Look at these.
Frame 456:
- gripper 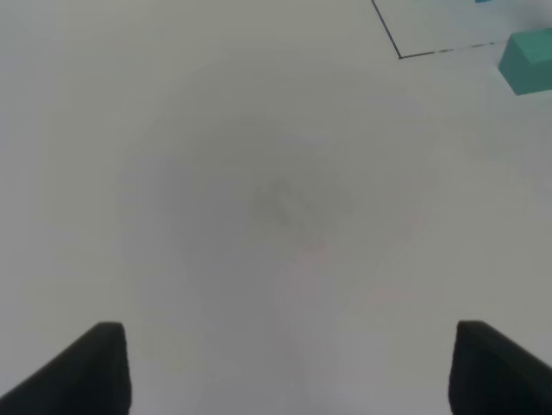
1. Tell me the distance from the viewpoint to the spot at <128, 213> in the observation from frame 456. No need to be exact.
0.43 m
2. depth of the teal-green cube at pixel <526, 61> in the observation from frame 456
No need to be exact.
0.47 m
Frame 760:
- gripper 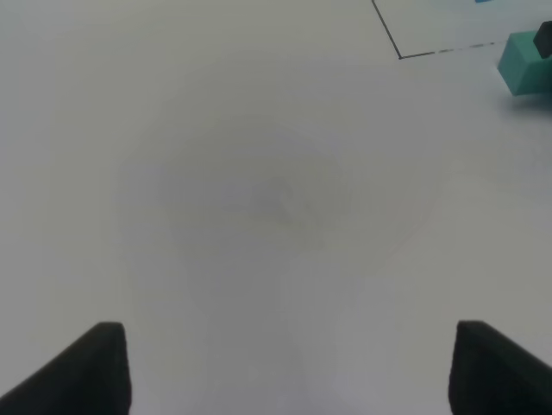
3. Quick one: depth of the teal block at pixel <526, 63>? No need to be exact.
0.46 m
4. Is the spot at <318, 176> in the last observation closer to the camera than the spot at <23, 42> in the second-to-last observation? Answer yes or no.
Yes
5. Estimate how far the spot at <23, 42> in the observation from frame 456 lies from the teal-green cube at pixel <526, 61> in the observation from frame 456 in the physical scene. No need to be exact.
0.50 m
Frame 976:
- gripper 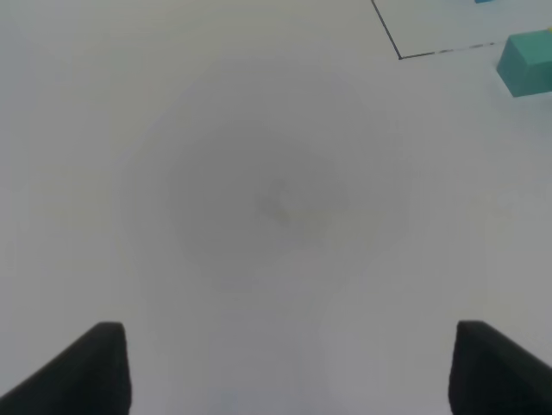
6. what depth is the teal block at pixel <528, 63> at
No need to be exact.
0.46 m
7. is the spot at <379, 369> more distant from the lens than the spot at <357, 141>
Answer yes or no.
No
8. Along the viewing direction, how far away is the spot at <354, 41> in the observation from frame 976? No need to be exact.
0.54 m
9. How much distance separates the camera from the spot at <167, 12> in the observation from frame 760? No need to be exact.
0.58 m
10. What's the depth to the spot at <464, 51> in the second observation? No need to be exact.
0.52 m
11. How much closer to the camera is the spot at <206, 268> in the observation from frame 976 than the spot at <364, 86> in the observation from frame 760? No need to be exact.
0.10 m
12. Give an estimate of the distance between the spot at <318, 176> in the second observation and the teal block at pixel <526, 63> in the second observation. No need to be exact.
0.21 m
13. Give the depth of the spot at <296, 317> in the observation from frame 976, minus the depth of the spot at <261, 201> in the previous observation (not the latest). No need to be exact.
-0.06 m
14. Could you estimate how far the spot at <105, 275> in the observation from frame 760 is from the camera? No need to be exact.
0.40 m
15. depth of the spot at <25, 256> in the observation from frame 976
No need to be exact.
0.41 m
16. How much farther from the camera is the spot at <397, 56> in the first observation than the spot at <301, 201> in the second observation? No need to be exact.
0.09 m
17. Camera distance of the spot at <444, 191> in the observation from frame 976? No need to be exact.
0.42 m
